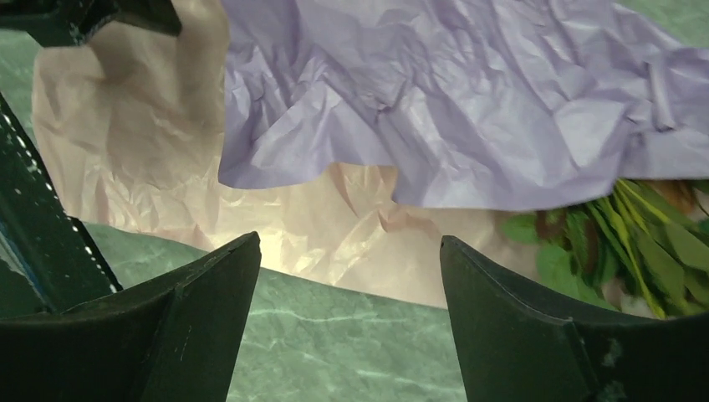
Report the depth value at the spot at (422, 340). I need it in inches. About 10.6in.
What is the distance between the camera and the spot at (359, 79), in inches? About 8.7in.
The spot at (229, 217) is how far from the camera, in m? About 0.269m.
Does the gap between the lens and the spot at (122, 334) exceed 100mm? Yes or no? No.
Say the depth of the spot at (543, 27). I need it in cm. About 20.8cm.
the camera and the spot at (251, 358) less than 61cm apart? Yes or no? Yes.
